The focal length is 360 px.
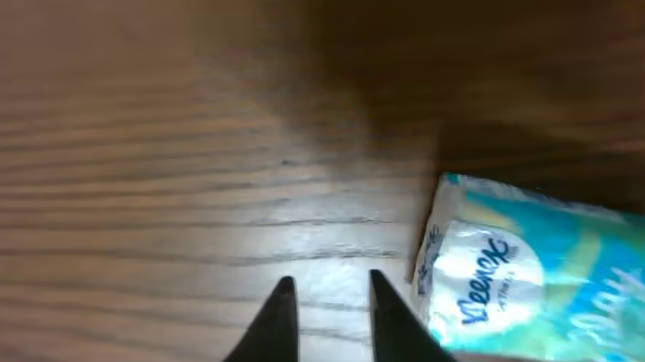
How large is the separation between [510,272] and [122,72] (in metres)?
0.139

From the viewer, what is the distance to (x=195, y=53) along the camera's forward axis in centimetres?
11.8

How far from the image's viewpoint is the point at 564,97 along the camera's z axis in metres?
0.111

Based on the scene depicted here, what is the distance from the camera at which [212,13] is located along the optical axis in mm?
114

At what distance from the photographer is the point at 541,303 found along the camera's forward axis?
0.313ft

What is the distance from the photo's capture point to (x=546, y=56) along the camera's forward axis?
0.108 meters

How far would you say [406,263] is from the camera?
0.135 meters

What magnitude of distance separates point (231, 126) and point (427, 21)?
73 millimetres

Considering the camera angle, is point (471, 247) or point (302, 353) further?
point (302, 353)

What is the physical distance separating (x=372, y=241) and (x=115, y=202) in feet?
0.335

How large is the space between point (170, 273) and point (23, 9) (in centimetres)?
10.9

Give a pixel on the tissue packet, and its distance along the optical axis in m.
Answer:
[534,275], 0.094 m

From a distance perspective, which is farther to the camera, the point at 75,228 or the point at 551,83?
the point at 75,228

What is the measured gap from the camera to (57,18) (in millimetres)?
119

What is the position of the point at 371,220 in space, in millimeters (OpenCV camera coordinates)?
(18, 14, 131)

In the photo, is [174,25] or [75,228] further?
[75,228]

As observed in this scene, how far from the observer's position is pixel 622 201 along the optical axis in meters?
0.119

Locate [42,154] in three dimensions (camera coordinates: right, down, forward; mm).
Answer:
(-109, -10, 137)
